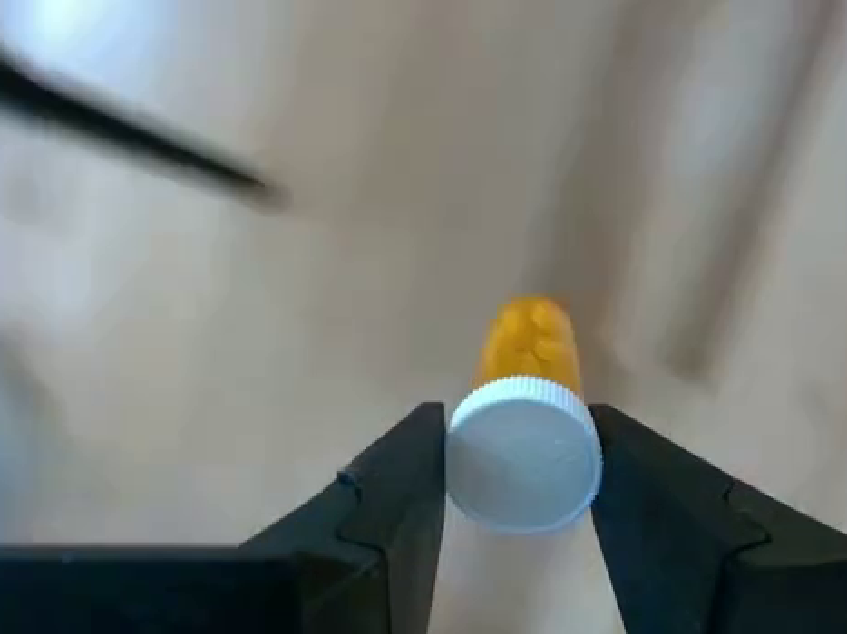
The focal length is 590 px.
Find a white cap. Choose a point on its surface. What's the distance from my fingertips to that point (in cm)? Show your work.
Where the fingertips would meet: at (526, 433), depth ~ 11.0 cm
White cap: at (523, 455), depth ~ 9.3 cm
Forward = object depth - fingertip depth = 9.3 - 11.0 = -1.7 cm
Right of the fingertips ~ -0.2 cm
Down from the fingertips ~ 0.1 cm
Distance = sqrt(forward**2 + right**2 + down**2) = sqrt((-1.7)**2 + (-0.2)**2 + 0.1**2) = 1.7 cm
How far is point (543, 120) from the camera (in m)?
0.254
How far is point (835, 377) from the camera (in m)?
0.237
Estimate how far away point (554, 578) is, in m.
0.261
